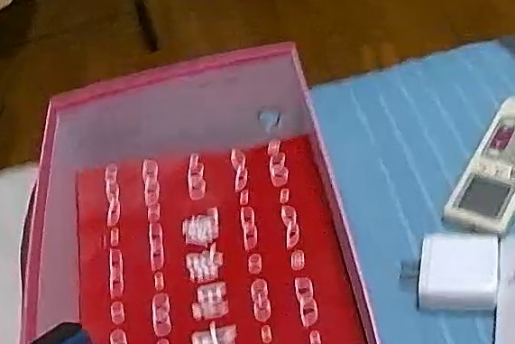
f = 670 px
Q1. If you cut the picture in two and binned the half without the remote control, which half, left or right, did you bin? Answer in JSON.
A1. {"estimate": "left"}

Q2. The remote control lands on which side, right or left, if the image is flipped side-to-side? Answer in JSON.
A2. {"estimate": "left"}

